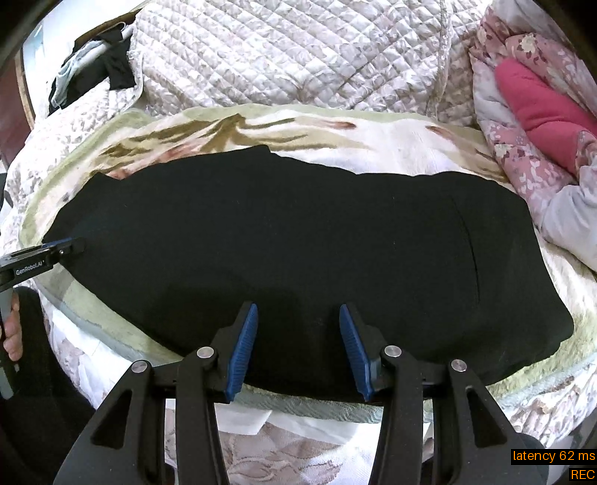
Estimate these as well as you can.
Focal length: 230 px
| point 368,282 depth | 5.1 inches |
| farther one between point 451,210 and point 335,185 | point 335,185 |
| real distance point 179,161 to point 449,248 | 11.6 inches |
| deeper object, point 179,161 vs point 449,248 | point 179,161 |
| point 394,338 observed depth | 4.2 inches |
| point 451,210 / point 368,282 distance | 3.7 inches |
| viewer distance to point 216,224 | 6.7 inches |
